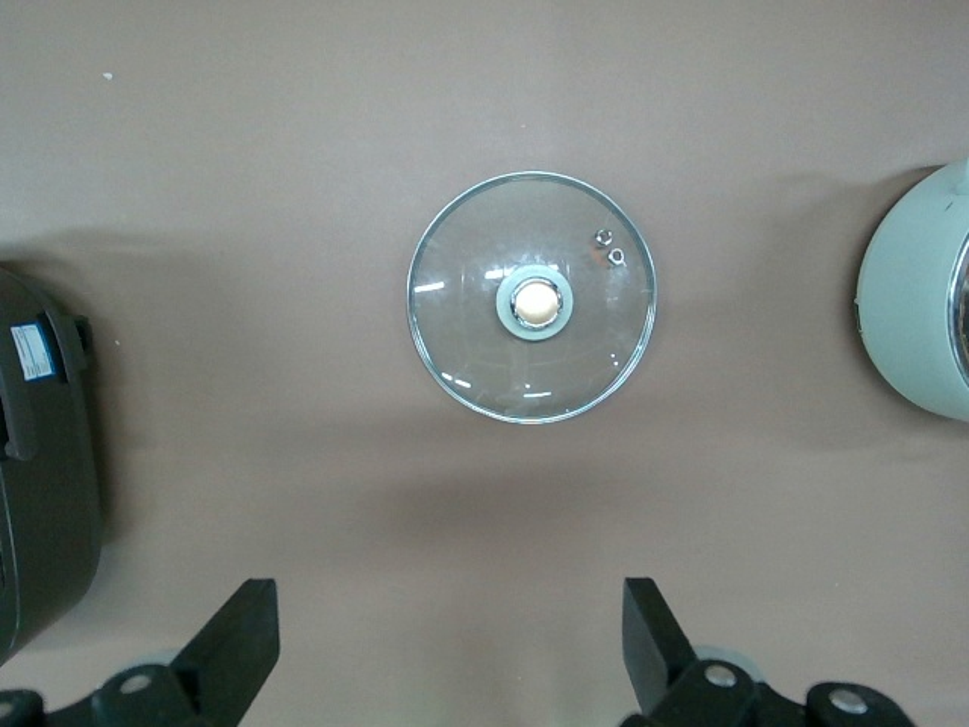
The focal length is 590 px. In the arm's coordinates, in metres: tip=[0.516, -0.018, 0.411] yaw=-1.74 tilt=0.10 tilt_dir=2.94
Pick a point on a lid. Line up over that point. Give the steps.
Lid: at (533, 279)
Where the gripper would land: (479, 353)
Error right in the image ≈ 0.050 m
Error up in the image ≈ 0.071 m
Image right, in the arm's axes = (cos(yaw), sin(yaw)) = (cos(-1.74), sin(-1.74)) = (-0.168, -0.986)
Image up, in the arm's axes = (-sin(yaw), cos(yaw)) = (0.986, -0.168)
Move = error right × image right + error up × image up = 0.050 × (-0.168, -0.986) + 0.071 × (0.986, -0.168) = (0.062, -0.061) m
New position = tip + move = (0.516, -0.018) + (0.062, -0.061) = (0.578, -0.079) m
Distance to move = √(0.062² + (-0.061)²) = 0.087 m
Lined up already (within 0.02 m)? 0.087 ≥ 0.02, so no
